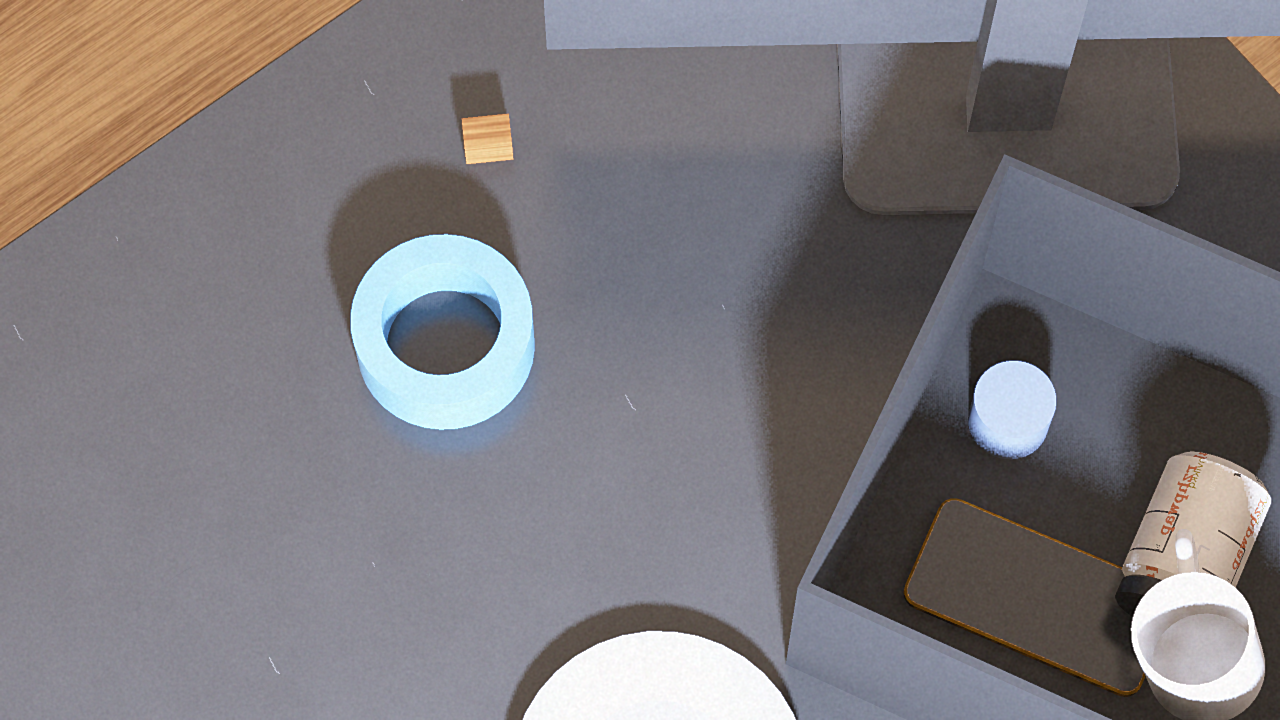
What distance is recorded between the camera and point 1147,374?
2.120m

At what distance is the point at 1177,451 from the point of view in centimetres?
210.2

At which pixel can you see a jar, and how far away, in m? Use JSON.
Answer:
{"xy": [1202, 509], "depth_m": 2.007}

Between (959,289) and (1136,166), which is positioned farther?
(1136,166)

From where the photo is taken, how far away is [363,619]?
6.783 feet

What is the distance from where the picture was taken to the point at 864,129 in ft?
7.124

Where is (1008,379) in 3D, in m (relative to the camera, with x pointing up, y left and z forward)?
(-0.012, -0.231, 2.074)

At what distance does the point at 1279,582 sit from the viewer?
207.2 centimetres

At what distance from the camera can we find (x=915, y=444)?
2104mm

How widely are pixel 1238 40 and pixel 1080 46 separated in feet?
2.582

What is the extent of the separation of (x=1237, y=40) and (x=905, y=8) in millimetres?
956

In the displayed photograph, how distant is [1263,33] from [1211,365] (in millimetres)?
214

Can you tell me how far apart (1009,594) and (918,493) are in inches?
3.46

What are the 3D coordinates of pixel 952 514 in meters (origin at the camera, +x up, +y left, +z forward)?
(-0.097, -0.196, 2.079)

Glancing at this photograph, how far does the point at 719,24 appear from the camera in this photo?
207.3 cm

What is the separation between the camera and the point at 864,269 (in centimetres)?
214.8

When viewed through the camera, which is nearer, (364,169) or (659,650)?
(659,650)

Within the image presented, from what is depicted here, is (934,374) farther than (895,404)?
Yes
